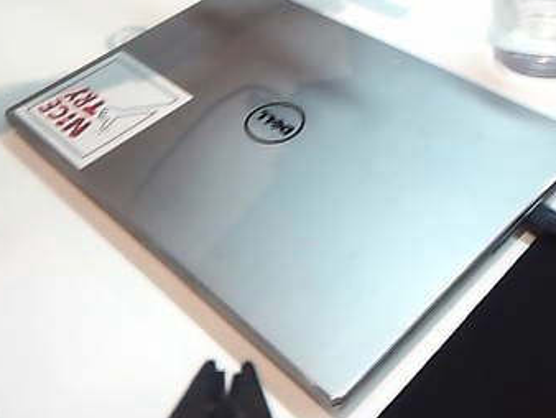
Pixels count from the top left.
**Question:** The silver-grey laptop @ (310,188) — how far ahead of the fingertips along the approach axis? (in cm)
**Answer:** About 29.2 cm.

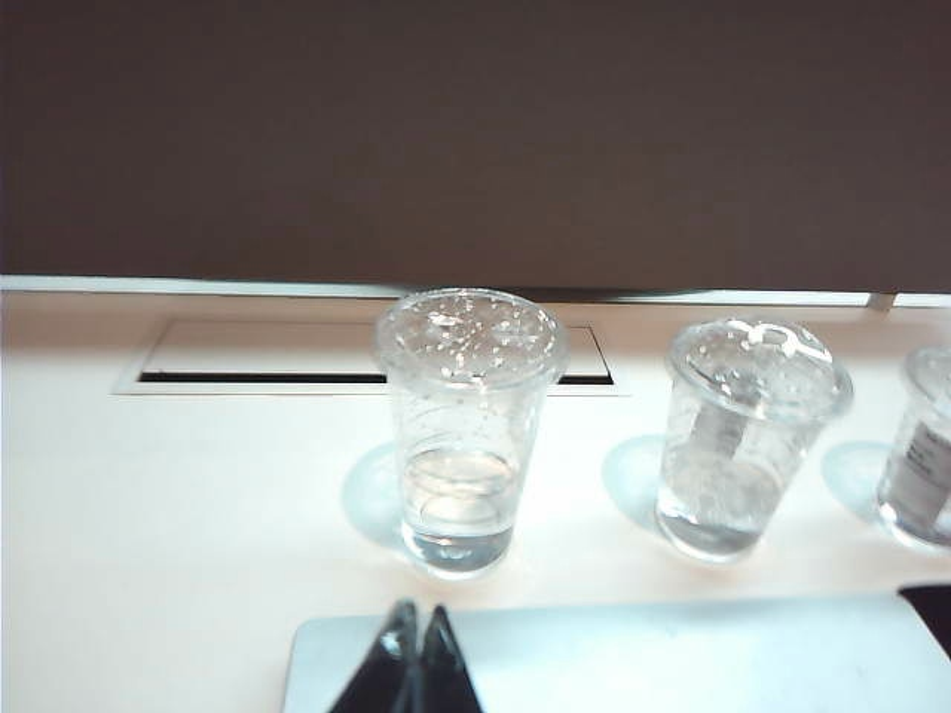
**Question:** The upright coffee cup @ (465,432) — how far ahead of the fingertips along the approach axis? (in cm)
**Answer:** About 19.9 cm.

